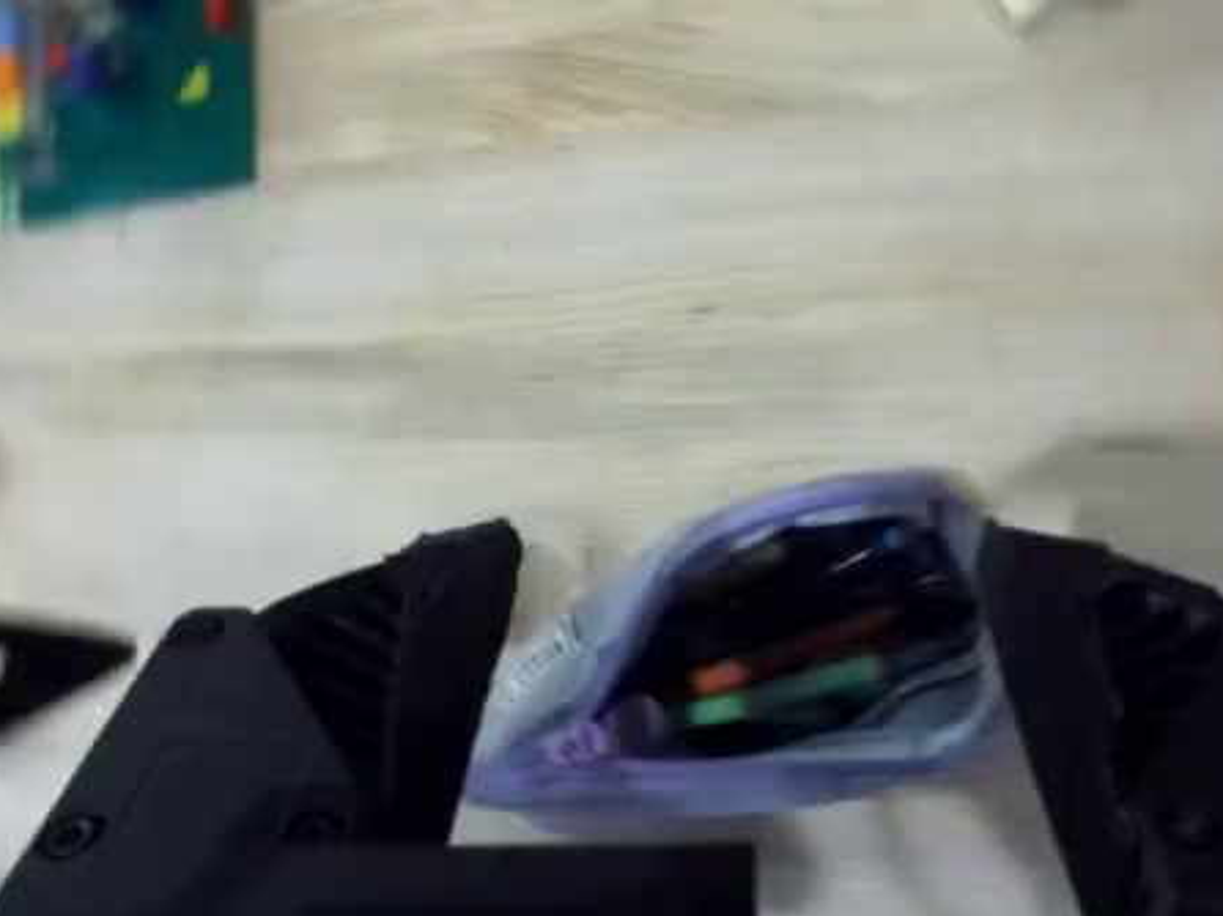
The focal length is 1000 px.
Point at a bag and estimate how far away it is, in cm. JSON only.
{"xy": [763, 681], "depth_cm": 35.9}
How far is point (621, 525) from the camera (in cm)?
42.3
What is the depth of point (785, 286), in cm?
40.8
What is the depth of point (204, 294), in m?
0.51
